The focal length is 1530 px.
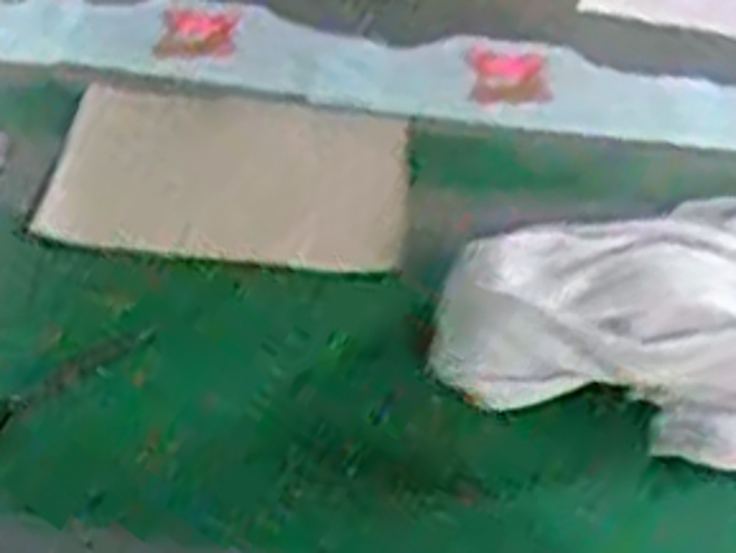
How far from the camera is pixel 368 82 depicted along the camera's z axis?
3.447 ft

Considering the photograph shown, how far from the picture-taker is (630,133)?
105.9 centimetres

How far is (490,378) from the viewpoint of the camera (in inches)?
31.76

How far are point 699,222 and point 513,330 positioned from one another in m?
0.140

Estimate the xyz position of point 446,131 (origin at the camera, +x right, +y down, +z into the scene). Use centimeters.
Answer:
(5.0, -9.4, 102.1)

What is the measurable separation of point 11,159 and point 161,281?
0.584 ft

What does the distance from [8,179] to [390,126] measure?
0.819 ft

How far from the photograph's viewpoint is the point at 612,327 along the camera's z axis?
797 mm

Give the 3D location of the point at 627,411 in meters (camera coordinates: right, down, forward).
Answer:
(0.131, 0.069, 0.800)

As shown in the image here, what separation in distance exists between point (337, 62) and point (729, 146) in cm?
26.4

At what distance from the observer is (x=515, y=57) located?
1.141 metres

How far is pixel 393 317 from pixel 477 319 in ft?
0.144

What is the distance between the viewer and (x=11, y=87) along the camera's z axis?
1.025 meters

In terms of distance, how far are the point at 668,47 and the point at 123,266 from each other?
537mm

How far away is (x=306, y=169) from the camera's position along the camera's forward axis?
1.002 m

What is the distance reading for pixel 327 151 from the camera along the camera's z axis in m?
1.002

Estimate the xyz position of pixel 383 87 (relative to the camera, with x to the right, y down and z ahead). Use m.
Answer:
(0.009, -0.127, 1.050)

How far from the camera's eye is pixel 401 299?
813 mm
